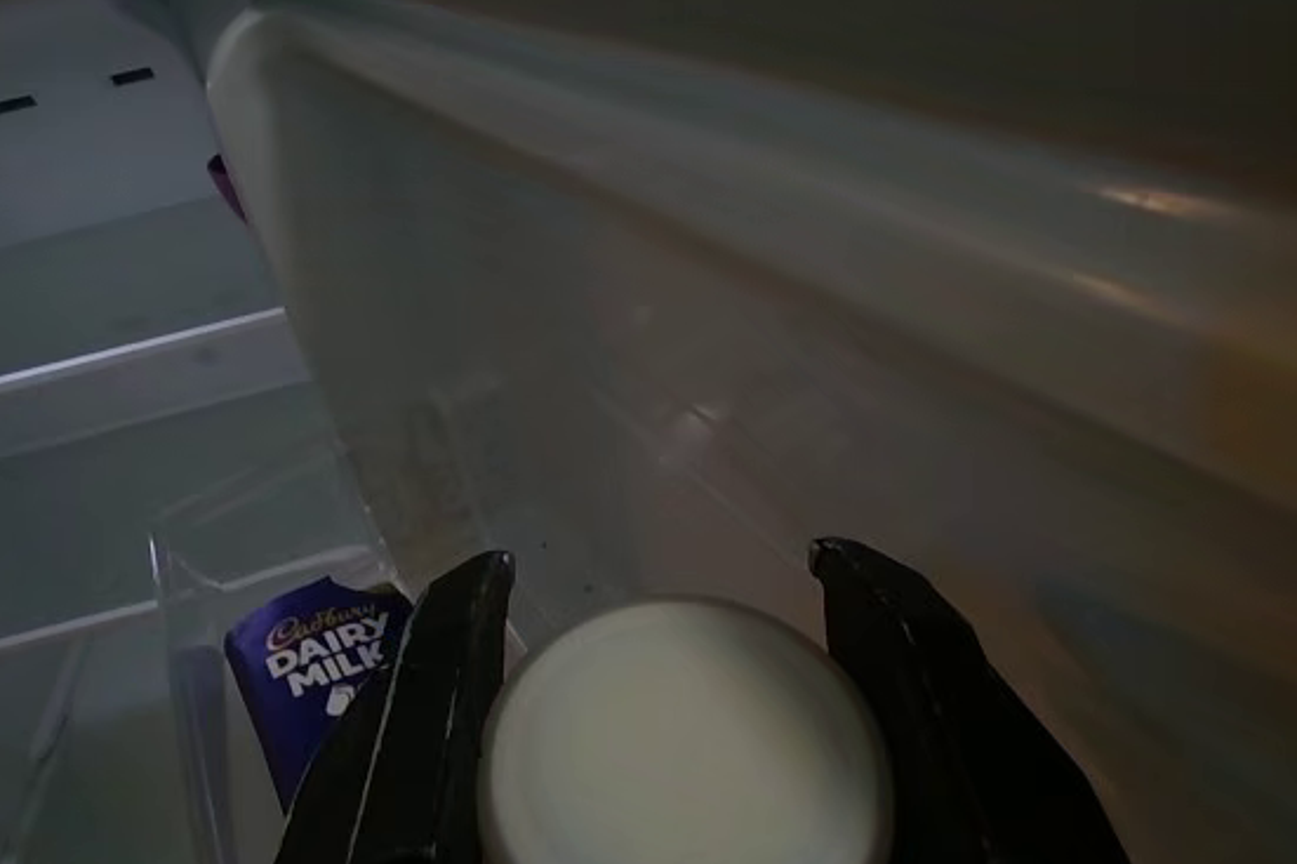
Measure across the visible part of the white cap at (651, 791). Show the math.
Actual size ≈ 3.3 cm
Edge pixels: (479, 791), (893, 791)
Size in the image = 893 - 479 = 414 px
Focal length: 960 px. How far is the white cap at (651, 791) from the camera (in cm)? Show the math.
Depth = focal length * actual size / size in the image = 960 * 3.3 / 414 = 7.7 cm
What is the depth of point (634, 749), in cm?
8.0
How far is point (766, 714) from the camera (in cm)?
8.1
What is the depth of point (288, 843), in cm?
6.8
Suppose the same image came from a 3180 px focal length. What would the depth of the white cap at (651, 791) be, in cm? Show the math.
Depth = focal length * actual size / size in the image = 3180 * 3.3 / 414 = 25.3 cm
